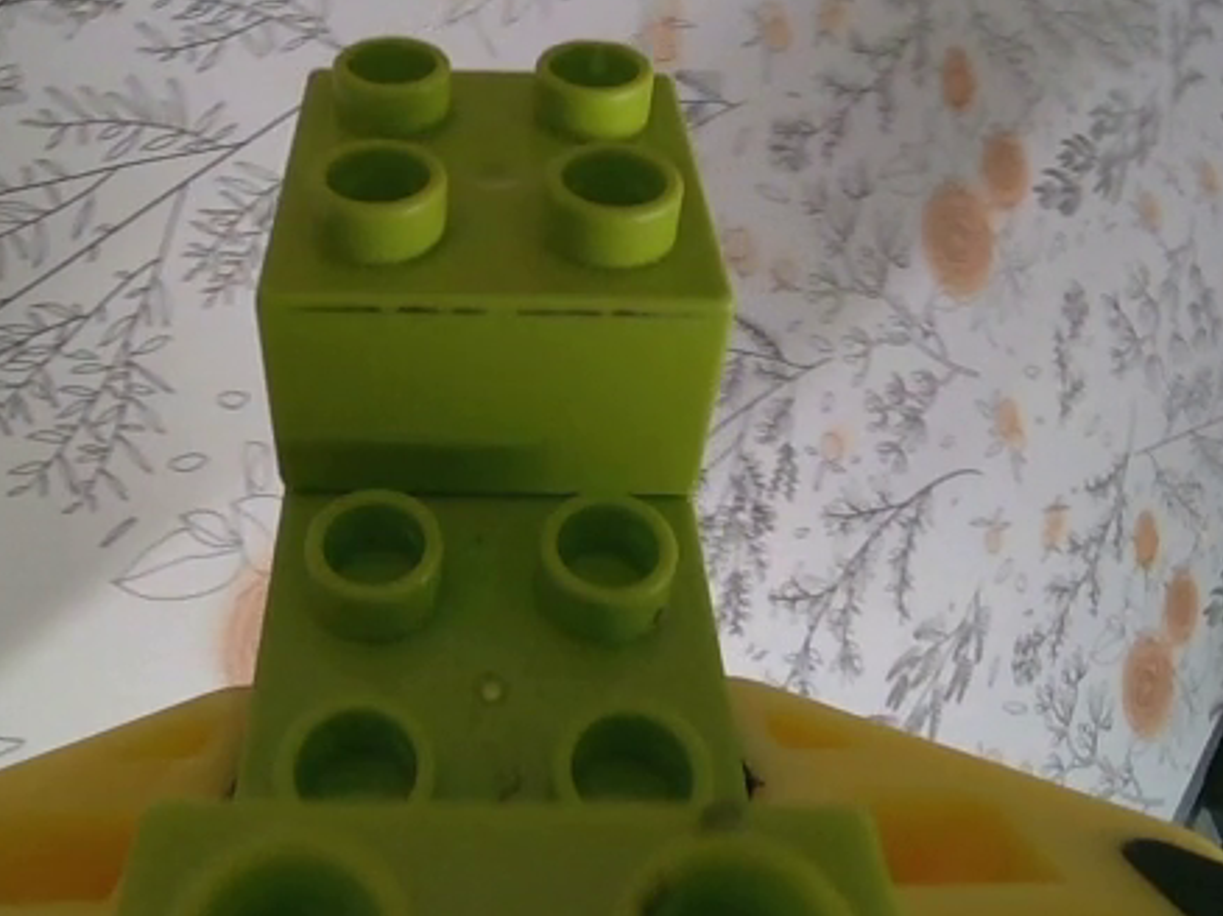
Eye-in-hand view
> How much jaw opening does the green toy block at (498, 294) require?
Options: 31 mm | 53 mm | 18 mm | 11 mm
31 mm
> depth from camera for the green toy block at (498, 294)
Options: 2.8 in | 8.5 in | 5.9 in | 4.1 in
2.8 in
